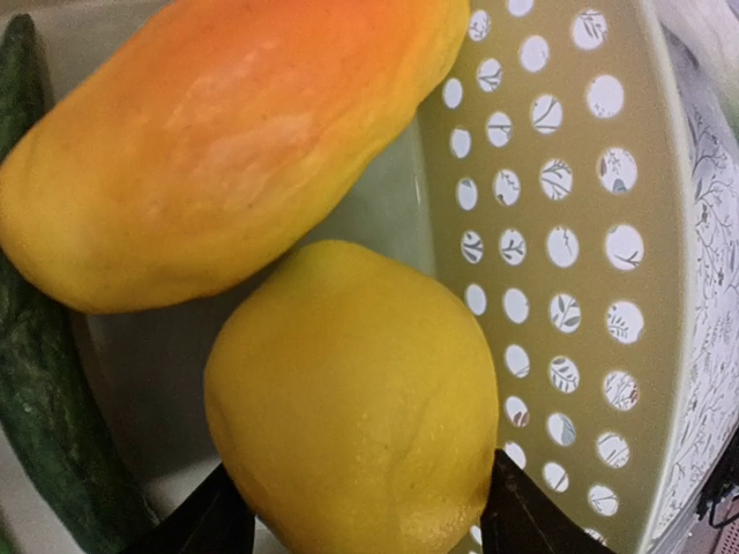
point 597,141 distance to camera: 2.6 in
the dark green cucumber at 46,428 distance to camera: 2.4 in
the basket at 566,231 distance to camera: 3.0 in
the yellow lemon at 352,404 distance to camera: 2.4 in
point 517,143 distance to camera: 3.3 in
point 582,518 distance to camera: 3.0 in
